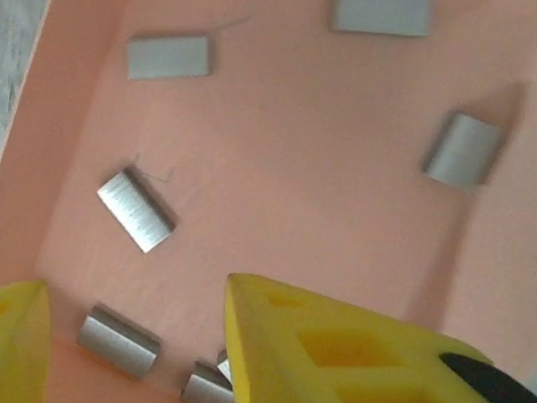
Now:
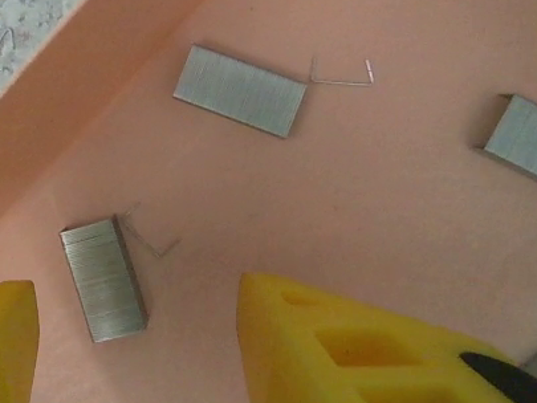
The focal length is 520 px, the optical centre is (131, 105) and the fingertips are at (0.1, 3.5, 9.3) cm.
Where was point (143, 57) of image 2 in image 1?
[101, 60]
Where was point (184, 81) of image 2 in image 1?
[132, 67]
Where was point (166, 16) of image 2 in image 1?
[102, 29]
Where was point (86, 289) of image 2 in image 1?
[126, 221]
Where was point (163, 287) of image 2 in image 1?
[175, 200]
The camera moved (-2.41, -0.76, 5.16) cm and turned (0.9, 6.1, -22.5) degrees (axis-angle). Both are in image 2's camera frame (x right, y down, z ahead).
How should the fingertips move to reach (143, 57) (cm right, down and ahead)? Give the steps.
Match in image 1: (101, 60)
Lens distortion: small
With the camera's turn undone = (101, 60) rotated by (-0.9, -6.1, 22.5) degrees = (65, 49)
Disparity in x = 65 - 143 = -78 px
Pixels from centre = 65 - 131 = -66 px
Depth = (focal length * move right - pixels from centre * move ahead) / disparity = (520 * (-2.41) - (-66) * 5.16) / (-78) = (-1253.2 - (-340.56)) / (-78) = -912.64 / (-78) = 11.7 cm
Right of the camera = (x - centre x) * depth / focal length = (143 - 131) * 11.7 / 520 = 0.3 cm
Down from the camera = (y - centre y) * depth / focal length = (57 - 105) * 11.7 / 520 = -1.1 cm
Offset = (right, down, depth) - fingertips = (0.3, -1.1, 11.7) - (0.1, 3.5, 9.3) = (0.2, -4.6, 2.4) cm
Between the fingers? no
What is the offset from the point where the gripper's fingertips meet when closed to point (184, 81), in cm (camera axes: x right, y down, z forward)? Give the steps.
Match in image 1: (132, 67)
Lens distortion: small
With the camera's turn undone = (132, 67) rotated by (-0.9, -6.1, 22.5) degrees = (91, 67)
Disparity in x = 91 - 184 = -93 px
Pixels from centre = 91 - 131 = -40 px
Depth = (focal length * move right - pixels from centre * move ahead) / disparity = (520 * (-2.41) - (-40) * 5.16) / (-93) = (-1253.2 - (-206.4)) / (-93) = -1046.8 / (-93) = 11.3 cm
Right of the camera = (x - centre x) * depth / focal length = (184 - 131) * 11.3 / 520 = 1.2 cm
Down from the camera = (y - centre y) * depth / focal length = (81 - 105) * 11.3 / 520 = -0.5 cm
Offset = (right, down, depth) - fingertips = (1.2, -0.5, 11.3) - (0.1, 3.5, 9.3) = (1.1, -4.0, 2.0) cm
Between the fingers? no
